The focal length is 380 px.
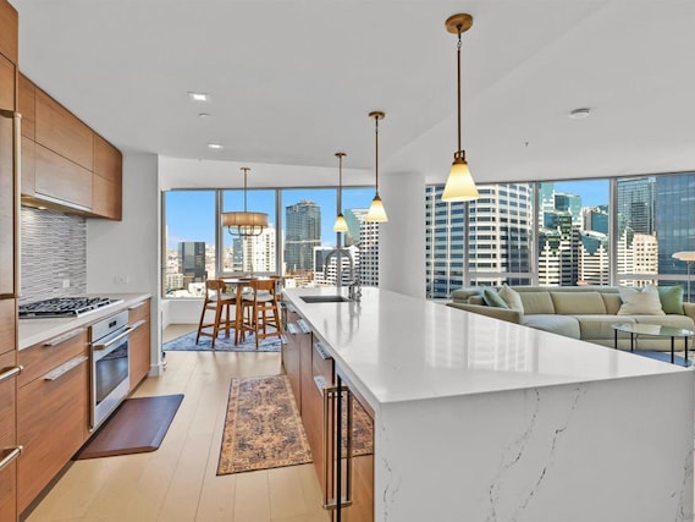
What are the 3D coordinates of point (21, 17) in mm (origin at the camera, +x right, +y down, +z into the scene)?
(-1457, -1087, 1722)

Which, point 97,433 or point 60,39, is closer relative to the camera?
point 60,39

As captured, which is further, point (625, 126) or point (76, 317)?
point (625, 126)

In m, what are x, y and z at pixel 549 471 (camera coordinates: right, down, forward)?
(0.56, 0.58, 1.05)

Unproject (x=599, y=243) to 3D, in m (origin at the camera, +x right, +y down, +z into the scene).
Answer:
(4.20, -0.28, 6.28)

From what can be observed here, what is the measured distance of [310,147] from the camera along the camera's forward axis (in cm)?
379

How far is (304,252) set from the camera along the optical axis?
7.17m

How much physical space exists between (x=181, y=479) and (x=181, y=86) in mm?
2338

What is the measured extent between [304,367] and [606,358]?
1.61 m

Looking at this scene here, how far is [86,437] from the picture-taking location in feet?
7.85

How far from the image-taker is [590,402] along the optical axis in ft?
3.48

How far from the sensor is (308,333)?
7.23ft

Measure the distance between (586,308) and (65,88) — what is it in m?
6.09

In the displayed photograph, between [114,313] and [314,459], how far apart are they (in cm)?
182

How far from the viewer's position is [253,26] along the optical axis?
1808 mm

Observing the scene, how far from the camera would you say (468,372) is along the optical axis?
3.74ft

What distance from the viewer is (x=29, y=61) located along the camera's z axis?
2.10 meters

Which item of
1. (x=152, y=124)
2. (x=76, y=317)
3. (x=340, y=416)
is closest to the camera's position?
(x=340, y=416)

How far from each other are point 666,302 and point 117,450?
245 inches

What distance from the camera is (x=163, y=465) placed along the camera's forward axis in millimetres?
2276

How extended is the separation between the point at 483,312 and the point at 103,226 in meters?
4.04

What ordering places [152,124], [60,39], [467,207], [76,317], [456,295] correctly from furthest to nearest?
[467,207] > [456,295] > [152,124] > [76,317] > [60,39]

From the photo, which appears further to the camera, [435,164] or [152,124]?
[435,164]
